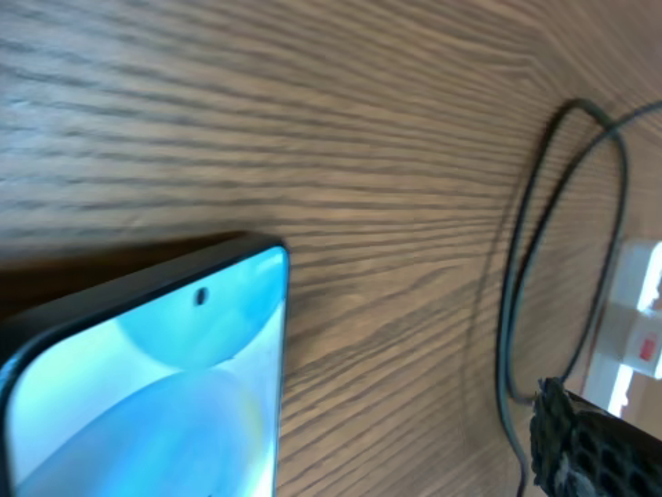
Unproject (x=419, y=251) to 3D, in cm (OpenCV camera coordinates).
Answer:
(3.4, 0.1, 17.0)

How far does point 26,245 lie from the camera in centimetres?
8.0

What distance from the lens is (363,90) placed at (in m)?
0.13

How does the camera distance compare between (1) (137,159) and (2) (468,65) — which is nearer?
(1) (137,159)

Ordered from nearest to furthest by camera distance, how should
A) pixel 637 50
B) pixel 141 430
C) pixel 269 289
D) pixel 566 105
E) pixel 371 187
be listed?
pixel 141 430, pixel 269 289, pixel 371 187, pixel 566 105, pixel 637 50

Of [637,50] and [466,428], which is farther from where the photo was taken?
[637,50]

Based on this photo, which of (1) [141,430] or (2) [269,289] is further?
(2) [269,289]

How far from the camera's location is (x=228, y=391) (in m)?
0.10

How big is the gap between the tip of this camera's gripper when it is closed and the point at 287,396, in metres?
0.05

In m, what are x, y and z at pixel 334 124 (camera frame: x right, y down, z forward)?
(0.001, -0.034, 0.125)

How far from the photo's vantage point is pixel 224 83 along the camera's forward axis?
0.10 meters

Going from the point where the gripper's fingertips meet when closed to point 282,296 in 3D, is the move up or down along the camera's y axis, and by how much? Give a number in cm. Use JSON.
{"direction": "up", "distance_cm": 2.2}

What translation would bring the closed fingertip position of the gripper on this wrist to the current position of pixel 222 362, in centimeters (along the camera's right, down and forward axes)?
(-2.2, -0.9, 0.3)

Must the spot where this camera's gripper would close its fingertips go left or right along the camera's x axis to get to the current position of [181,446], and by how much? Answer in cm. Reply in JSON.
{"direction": "left", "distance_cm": 2.9}

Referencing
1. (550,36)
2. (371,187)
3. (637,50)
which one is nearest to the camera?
(371,187)

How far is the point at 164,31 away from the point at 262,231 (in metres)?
0.05

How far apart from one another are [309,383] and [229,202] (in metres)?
0.07

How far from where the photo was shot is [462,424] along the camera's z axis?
0.24 meters

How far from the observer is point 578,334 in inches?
13.97

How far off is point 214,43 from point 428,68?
7.8 centimetres

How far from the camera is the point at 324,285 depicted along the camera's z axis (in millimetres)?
137

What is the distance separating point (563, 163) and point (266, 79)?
20.0 centimetres

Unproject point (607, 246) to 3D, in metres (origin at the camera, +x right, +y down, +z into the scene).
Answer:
(0.217, -0.002, 0.352)

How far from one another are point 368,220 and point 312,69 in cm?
5.0

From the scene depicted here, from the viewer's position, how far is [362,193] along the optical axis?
13.9 cm

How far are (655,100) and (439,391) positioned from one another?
12.03 inches

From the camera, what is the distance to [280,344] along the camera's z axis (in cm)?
11.6
